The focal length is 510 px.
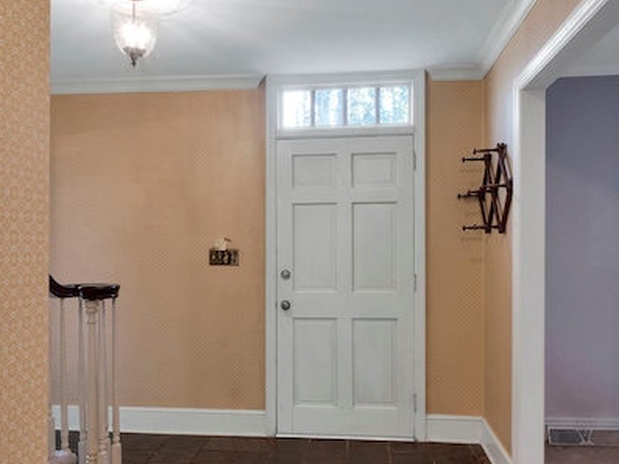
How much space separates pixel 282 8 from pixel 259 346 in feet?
7.33

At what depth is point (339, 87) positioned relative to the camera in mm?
3645

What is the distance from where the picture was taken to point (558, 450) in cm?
326

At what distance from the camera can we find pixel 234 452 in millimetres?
3331

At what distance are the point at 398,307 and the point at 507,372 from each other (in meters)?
0.90

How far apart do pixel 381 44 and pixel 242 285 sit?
1870mm

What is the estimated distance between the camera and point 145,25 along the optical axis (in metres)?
2.44

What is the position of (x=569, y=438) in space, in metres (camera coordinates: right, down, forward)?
(1.75, 1.39, 3.35)

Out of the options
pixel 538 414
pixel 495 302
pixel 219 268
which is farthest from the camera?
pixel 219 268

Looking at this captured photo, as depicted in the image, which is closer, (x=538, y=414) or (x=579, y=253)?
(x=538, y=414)

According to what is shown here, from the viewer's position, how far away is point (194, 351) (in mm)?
3720

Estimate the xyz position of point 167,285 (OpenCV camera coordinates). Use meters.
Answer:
(-1.02, 0.39, 3.75)

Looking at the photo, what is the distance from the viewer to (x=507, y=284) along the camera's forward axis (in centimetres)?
281

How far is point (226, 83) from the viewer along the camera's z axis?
12.2 ft

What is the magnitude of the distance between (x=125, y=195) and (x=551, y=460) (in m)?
3.37

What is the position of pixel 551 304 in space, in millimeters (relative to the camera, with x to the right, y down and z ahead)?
(1659, 496, 3437)

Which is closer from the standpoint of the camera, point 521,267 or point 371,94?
point 521,267

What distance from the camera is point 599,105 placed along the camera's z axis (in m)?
3.41

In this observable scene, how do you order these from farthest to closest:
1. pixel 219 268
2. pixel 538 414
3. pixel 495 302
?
pixel 219 268, pixel 495 302, pixel 538 414

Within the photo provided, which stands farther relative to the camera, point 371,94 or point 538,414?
point 371,94

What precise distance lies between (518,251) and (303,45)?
1.73 metres

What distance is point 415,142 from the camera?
3490 millimetres

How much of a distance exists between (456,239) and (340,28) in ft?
5.16
